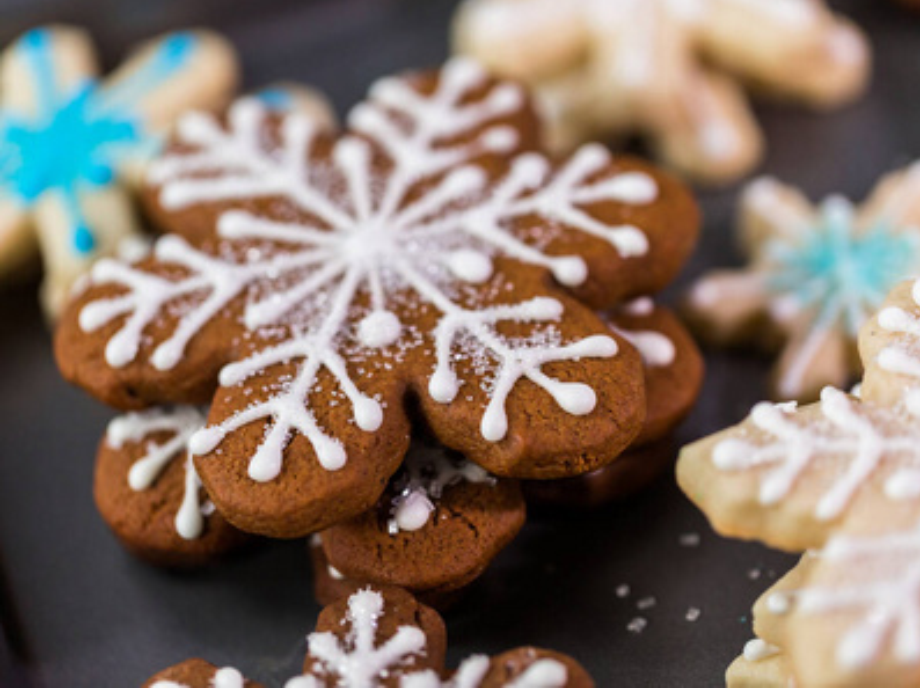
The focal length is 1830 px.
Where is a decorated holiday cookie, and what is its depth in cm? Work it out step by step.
Pixel: (381, 297)
Edge pixels: (56, 348), (691, 246)
Size in pixels = sqrt((691 - 56)^2 + (348 - 246)^2) = 643 px
Actual size ≈ 8.9 cm
Depth = focal length * actual size / size in pixels = 1830 * 8.9 / 643 = 25.3 cm
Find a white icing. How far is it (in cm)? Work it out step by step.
Pixel: (367, 251)
Edge pixels: (84, 306), (654, 195)
Size in pixels = sqrt((654 - 84)^2 + (306 - 195)^2) = 581 px
Actual size ≈ 8.3 cm
Depth = focal length * actual size / size in pixels = 1830 * 8.3 / 581 = 26.1 cm
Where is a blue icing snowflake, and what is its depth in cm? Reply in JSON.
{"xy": [844, 265], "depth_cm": 28.4}
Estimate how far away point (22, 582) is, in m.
0.266
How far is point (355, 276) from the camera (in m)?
0.256
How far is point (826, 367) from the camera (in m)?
0.276
